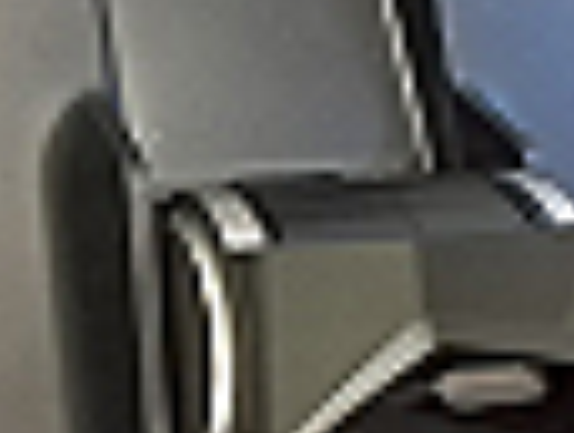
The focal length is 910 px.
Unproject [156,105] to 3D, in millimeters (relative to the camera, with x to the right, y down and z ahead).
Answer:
(-68, -56, 466)

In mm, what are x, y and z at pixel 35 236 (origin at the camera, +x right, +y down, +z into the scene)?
(-111, 9, 393)

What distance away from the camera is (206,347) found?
0.346 metres

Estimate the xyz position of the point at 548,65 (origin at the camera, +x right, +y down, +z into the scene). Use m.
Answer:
(0.149, -0.086, 0.548)

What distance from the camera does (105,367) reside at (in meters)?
0.390

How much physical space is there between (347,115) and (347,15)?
61mm

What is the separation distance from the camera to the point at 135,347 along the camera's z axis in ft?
1.217

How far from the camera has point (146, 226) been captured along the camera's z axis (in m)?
0.373

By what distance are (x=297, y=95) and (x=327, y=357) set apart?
228mm

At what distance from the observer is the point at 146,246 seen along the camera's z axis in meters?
0.373

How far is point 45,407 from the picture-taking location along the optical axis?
379 mm

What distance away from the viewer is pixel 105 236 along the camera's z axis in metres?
0.387

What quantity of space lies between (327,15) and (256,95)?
0.070 m

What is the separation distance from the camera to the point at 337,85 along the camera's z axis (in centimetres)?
51.7

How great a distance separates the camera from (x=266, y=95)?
0.496 meters
